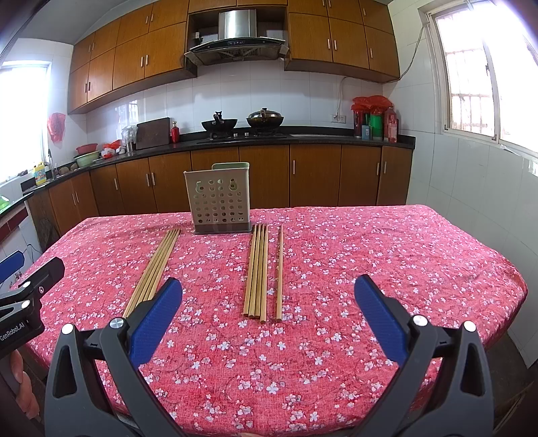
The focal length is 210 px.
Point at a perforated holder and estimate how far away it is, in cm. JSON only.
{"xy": [219, 198], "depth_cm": 41.7}
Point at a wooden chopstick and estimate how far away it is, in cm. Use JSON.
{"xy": [281, 251], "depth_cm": 37.6}
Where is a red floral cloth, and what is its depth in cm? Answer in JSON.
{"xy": [227, 373], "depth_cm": 16.8}
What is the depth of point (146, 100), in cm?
171.5
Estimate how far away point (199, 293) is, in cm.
27.8
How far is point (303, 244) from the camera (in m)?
0.40
